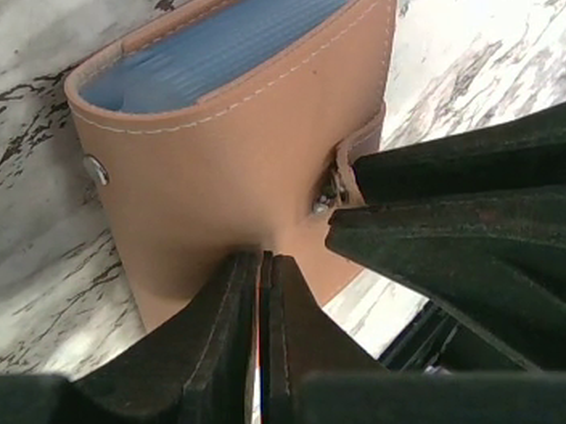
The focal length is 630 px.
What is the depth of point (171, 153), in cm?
11.2
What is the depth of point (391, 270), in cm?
15.0
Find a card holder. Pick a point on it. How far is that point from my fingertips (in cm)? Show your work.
Where the fingertips would meet: at (259, 267), depth ≈ 14.9 cm
Card holder: at (235, 148), depth ≈ 11.8 cm
Forward = object depth - fingertip depth = 11.8 - 14.9 = -3.1 cm
Right of the fingertips ≈ -0.3 cm
Down from the fingertips ≈ -2.6 cm
Distance = sqrt(forward^2 + right^2 + down^2) = sqrt((-3.1)^2 + (-0.3)^2 + (-2.6)^2) = 4.1 cm
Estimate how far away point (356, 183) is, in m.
0.149
